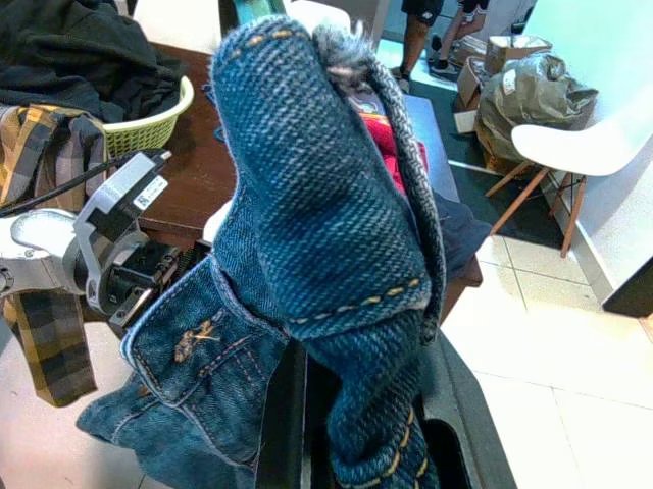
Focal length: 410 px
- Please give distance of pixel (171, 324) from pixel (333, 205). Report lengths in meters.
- Approximately 0.092 m
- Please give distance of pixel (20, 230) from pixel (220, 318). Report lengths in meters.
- Approximately 0.257 m
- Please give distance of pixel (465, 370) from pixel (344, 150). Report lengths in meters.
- Approximately 0.046 m
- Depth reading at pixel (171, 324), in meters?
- Approximately 0.132 m
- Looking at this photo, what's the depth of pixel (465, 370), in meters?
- Approximately 0.075 m
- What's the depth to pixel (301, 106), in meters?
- Approximately 0.060 m
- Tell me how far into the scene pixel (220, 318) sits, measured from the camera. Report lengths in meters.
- Approximately 0.127 m
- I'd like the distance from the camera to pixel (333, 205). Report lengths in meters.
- Approximately 0.061 m
